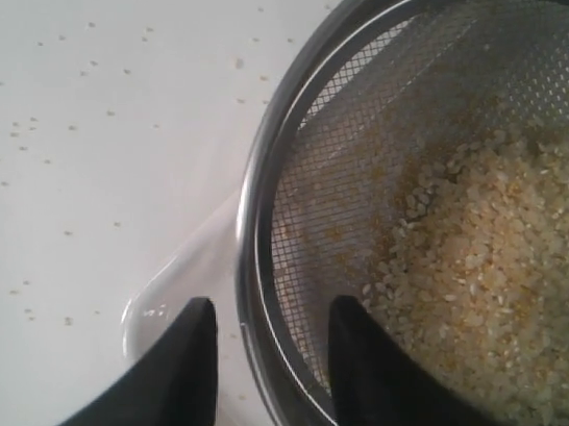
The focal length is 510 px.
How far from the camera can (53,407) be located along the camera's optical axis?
0.206 m

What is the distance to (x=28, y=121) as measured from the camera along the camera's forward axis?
20.0 cm

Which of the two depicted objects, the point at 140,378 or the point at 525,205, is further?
the point at 525,205

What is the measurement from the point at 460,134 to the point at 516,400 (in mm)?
104

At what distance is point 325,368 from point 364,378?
0.125 metres

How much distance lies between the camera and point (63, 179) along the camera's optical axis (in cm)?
20.2

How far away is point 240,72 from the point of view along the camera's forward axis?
0.207 meters

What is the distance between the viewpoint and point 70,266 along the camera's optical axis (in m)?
0.204

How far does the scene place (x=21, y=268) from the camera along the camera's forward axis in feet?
0.664

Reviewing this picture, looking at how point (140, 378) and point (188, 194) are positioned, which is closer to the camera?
point (140, 378)

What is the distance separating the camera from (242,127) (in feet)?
0.682

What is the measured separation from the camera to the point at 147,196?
0.205 meters

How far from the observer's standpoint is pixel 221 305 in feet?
0.682

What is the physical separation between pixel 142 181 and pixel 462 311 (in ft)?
0.436

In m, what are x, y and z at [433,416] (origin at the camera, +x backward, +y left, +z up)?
(-0.073, -0.020, -0.028)

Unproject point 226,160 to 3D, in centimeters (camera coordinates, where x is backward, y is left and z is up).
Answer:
(-20.7, 2.4, 2.1)

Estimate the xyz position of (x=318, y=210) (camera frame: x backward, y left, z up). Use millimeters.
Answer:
(-203, -13, 1)

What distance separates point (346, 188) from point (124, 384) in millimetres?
136

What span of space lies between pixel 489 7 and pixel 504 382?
0.142 m

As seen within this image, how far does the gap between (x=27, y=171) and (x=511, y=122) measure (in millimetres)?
190

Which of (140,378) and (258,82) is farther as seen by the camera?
(258,82)
